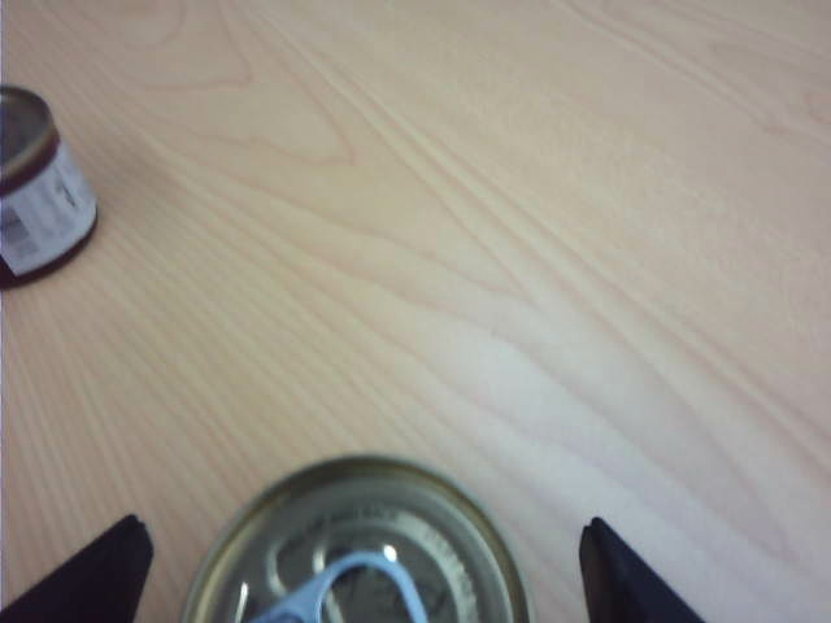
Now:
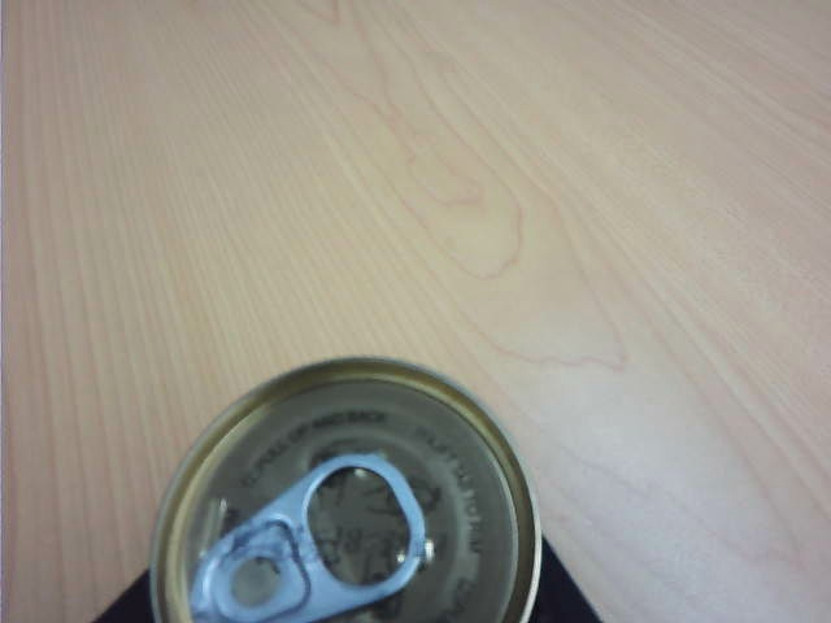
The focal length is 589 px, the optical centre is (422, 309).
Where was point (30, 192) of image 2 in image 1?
out of view
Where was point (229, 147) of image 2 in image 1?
out of view
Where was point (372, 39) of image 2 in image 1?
out of view
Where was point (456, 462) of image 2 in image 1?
moved
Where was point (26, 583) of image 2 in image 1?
out of view
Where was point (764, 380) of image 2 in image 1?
[365, 84]
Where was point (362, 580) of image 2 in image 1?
out of view
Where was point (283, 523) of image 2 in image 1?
moved
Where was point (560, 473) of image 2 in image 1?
[189, 152]
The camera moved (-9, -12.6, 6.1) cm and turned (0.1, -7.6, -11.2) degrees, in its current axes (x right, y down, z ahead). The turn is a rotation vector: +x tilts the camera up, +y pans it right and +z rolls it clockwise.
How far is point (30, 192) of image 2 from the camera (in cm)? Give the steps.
Match in image 1: out of view, so can't triangulate
Estimated depth ≈ 26.5 cm
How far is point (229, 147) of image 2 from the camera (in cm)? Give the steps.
Match in image 1: out of view, so can't triangulate
Estimated depth ≈ 29.0 cm
